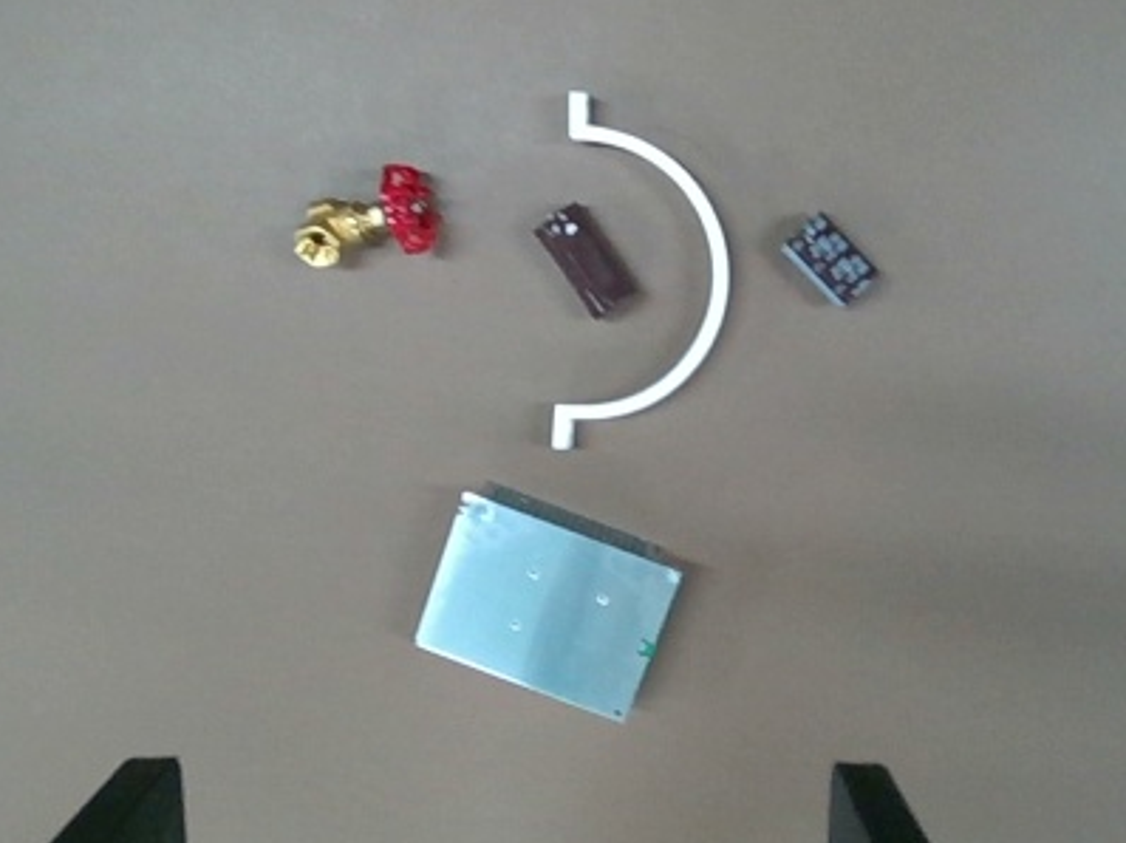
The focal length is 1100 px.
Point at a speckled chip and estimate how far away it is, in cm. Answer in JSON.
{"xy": [827, 256], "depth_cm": 59.2}
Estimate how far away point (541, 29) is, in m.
0.608
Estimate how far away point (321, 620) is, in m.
0.677
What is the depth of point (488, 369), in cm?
64.2
